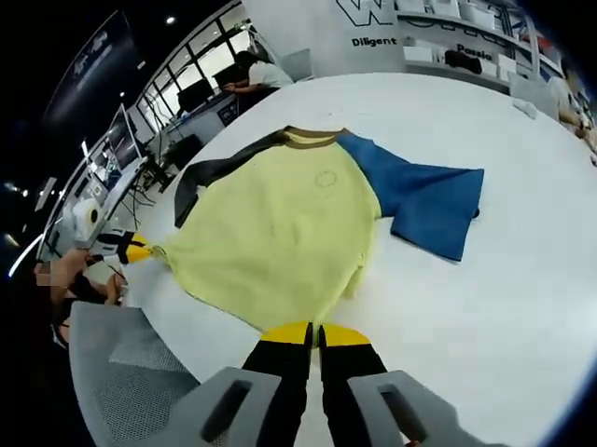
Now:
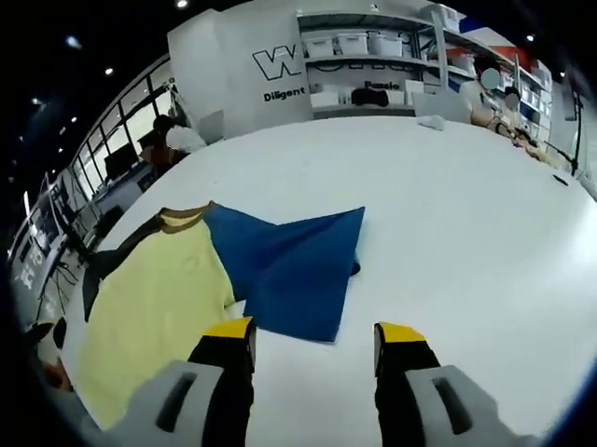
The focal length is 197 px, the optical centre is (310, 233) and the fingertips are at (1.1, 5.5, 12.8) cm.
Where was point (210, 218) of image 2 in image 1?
[345, 142]
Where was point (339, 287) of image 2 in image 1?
[465, 224]
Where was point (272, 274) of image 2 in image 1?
[418, 200]
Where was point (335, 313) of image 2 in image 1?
[462, 241]
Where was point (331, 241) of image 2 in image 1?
[462, 188]
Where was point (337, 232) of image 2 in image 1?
[466, 182]
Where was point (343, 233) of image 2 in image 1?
[469, 185]
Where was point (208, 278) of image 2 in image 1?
[352, 193]
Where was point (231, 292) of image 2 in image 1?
[379, 208]
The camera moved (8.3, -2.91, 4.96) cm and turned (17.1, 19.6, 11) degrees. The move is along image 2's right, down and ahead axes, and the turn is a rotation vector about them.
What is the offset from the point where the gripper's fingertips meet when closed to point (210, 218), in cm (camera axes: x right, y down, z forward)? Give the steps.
Same point in image 1: (345, 142)
Lens distortion: too large to triangulate
Estimated depth ≈ 29.8 cm
Right of the camera ≈ -16.6 cm
Down from the camera ≈ -2.6 cm
Offset = (right, down, depth) - fingertips = (-16.6, -2.6, 29.8) - (1.1, 5.5, 12.8) = (-17.7, -8.1, 17.0) cm
Between the fingers? no
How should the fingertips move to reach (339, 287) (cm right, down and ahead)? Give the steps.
Same point in image 1: (465, 224)
Lens distortion: too large to triangulate
Estimated depth ≈ 17.1 cm
Right of the camera = (x - centre x) × depth / focal length = (339 - 310) × 17.1 / 197 = 2.5 cm
Down from the camera = (y - centre y) × depth / focal length = (287 - 233) × 17.1 / 197 = 4.7 cm
Offset = (right, down, depth) - fingertips = (2.5, 4.7, 17.1) - (1.1, 5.5, 12.8) = (1.4, -0.8, 4.3) cm
Between the fingers? no
